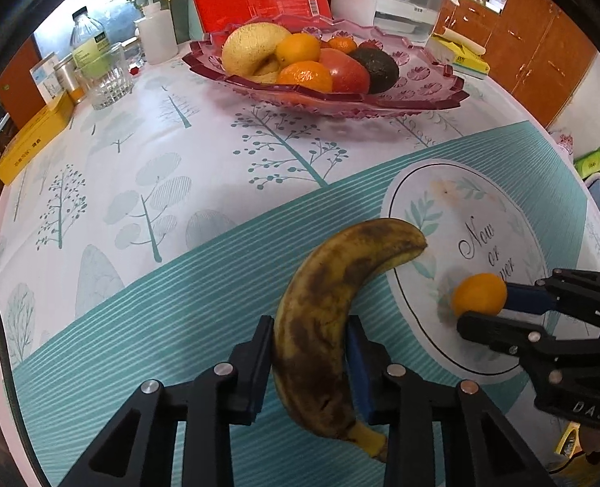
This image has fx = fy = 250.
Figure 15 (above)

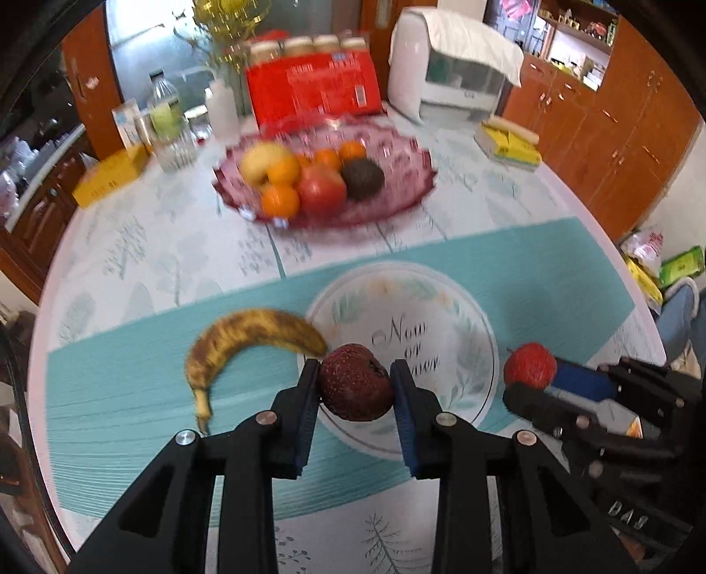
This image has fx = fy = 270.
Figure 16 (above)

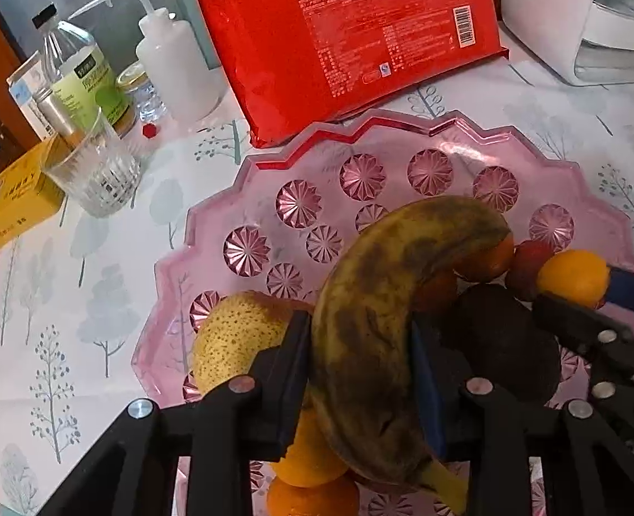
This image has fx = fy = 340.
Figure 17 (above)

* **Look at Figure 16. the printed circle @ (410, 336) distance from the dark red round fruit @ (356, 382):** 17.3 cm
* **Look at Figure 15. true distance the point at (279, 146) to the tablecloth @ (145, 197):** 11.9 cm
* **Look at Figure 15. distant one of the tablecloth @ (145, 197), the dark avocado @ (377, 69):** The dark avocado
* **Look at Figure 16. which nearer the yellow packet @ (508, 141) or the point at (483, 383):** The point at (483, 383)
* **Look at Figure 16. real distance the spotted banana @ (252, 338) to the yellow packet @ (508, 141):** 59.4 cm
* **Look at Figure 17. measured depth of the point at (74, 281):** 27.7 cm
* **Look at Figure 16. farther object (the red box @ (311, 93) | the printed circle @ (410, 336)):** The red box
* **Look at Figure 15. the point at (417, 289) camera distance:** 14.9 cm
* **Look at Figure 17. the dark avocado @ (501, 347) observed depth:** 13.9 cm
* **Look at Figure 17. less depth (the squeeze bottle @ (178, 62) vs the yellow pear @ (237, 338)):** The yellow pear
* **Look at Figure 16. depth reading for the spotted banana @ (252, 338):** 22.8 cm
